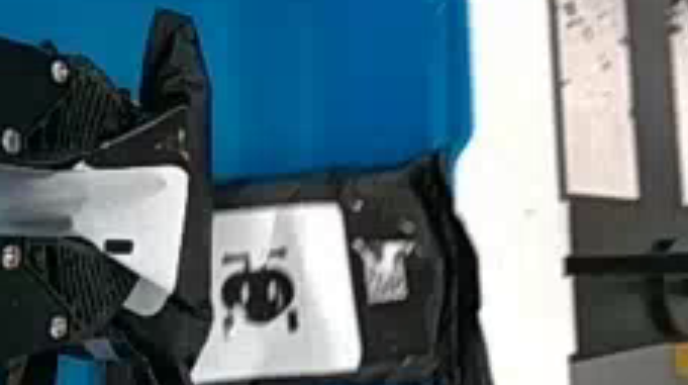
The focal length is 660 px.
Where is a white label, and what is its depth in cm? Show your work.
Location: (286, 328)
Edges: (265, 210), (278, 376)
Span in pixels = sqrt((278 - 265)^2 + (376 - 210)^2) = 167 px
Physical span: about 5.0 cm
Distance from the camera = focal length * physical span / span in pixels = 660 * 5.0 / 167 = 19.8 cm
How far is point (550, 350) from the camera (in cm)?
40.2
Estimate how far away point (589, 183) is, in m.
1.906
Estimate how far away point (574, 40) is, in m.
1.929
